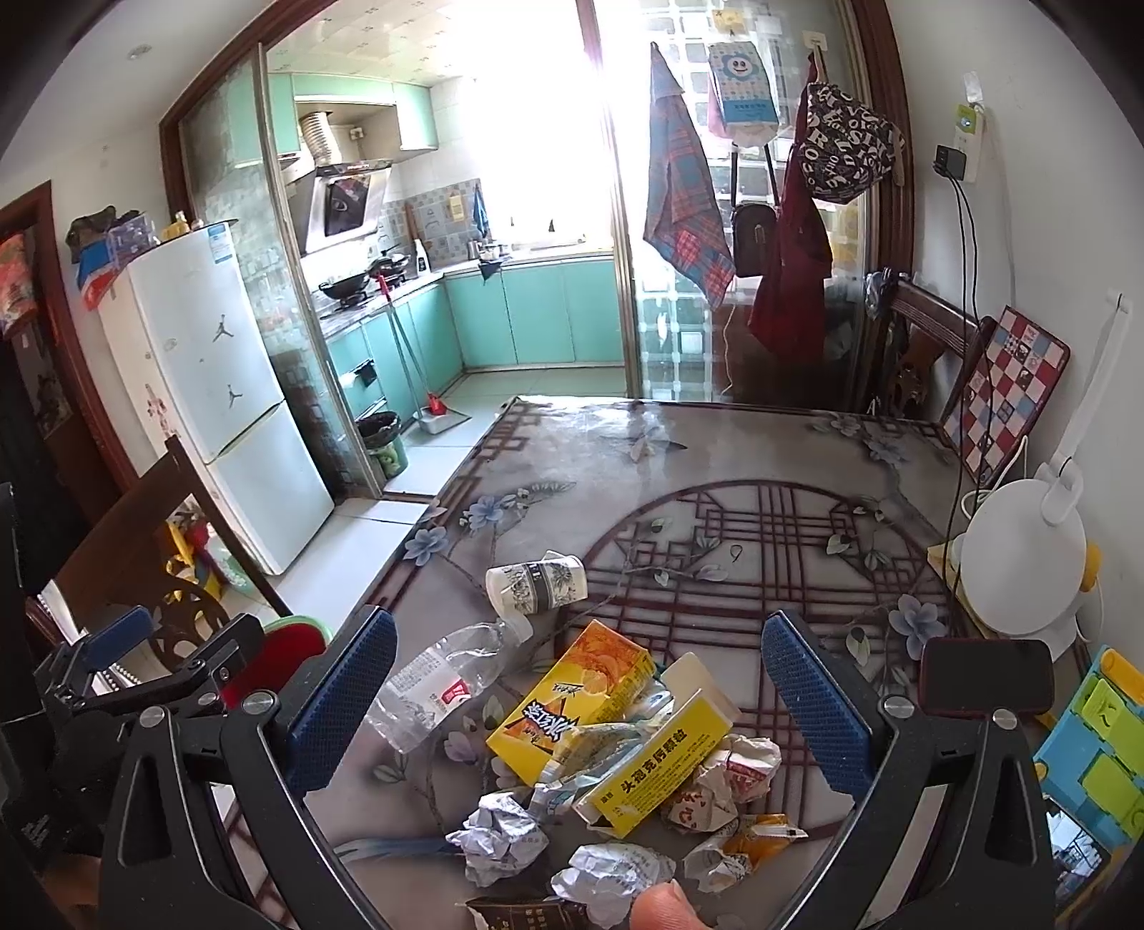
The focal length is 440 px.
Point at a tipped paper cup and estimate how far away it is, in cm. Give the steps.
Position in the image: (537, 584)
Edge pixels: (529, 562), (544, 612)
Apparent size = √((544 − 529)² + (612 − 562)²) = 52 px
True size ≈ 5.2 cm
Depth = focal length × true size / apparent size = 440 × 5.2 / 52 = 44.0 cm
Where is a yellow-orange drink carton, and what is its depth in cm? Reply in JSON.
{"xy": [573, 698], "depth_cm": 30.0}
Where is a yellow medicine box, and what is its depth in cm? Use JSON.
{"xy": [662, 773], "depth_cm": 23.8}
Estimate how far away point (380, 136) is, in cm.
213.3
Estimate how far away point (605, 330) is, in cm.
265.7
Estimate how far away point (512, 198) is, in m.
2.696
